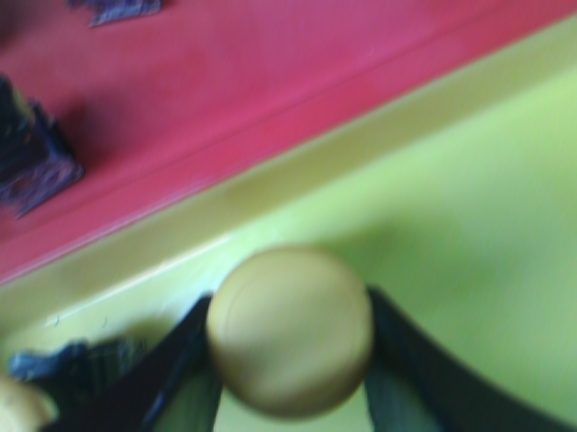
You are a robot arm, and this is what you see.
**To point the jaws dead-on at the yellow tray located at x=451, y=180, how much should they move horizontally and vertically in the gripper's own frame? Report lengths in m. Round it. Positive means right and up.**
+0.06, +0.02

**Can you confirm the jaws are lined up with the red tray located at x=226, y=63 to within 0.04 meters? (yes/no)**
No.

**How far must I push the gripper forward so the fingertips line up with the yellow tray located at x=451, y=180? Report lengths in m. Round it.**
0.07

